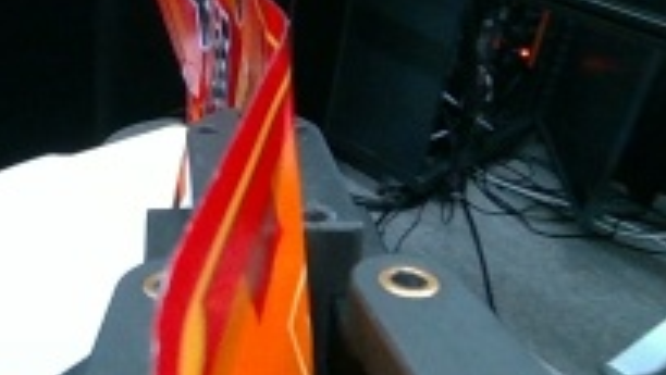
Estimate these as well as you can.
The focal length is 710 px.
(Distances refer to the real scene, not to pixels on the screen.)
The point at (135, 63) and the point at (53, 148) are 0.27 m apart.
When the point at (324, 242) and the point at (53, 148) are compared by camera distance, the farther is the point at (53, 148).
distance from the point at (50, 317) to the point at (324, 242) is roughly 0.48 m
